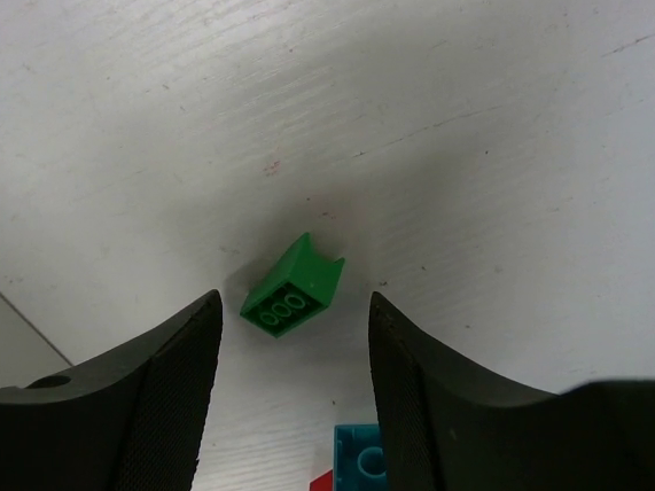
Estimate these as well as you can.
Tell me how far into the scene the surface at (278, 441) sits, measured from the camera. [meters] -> around 0.190 meters
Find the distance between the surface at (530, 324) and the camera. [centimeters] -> around 15.6 centimeters
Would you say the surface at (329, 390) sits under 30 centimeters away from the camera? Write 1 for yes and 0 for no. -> 1
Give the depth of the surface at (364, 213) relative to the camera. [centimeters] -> around 13.8 centimeters
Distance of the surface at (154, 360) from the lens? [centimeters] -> around 8.8 centimeters
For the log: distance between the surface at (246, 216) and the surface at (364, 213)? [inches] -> around 1.4 inches
